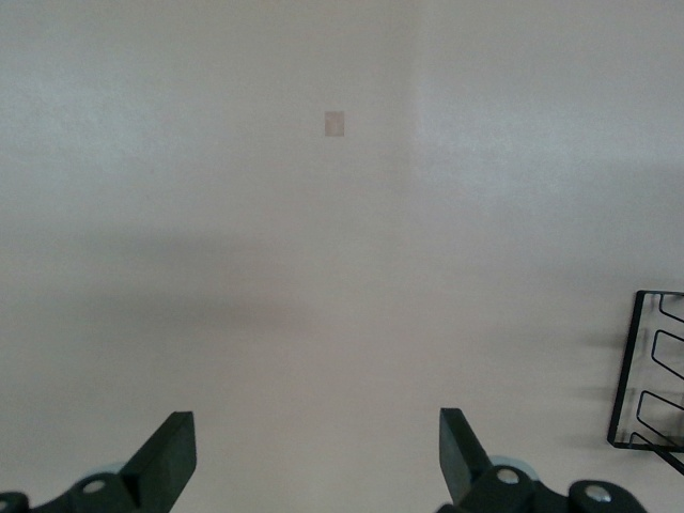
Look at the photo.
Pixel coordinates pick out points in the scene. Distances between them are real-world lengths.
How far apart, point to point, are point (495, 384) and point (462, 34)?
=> 45.2 cm
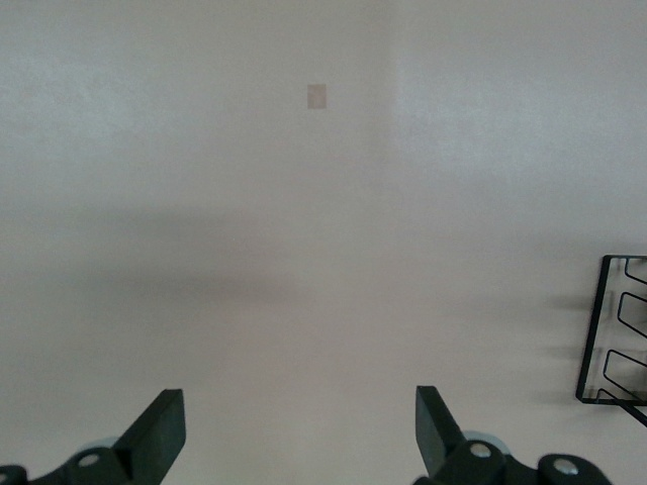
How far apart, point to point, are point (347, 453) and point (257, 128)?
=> 50.2 cm
